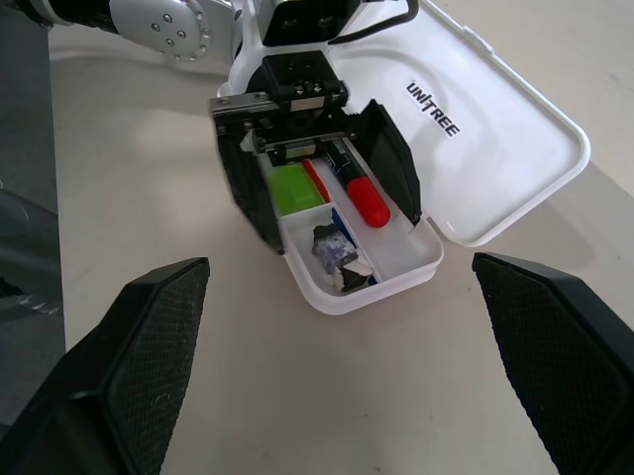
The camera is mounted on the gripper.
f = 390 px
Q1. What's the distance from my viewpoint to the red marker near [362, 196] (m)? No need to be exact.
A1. approx. 0.24 meters

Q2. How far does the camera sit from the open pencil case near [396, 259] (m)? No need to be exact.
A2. approx. 0.24 meters

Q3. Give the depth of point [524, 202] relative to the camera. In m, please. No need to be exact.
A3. approx. 0.21 meters

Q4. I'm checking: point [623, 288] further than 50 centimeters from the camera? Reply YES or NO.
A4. NO

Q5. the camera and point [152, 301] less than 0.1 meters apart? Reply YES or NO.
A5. YES

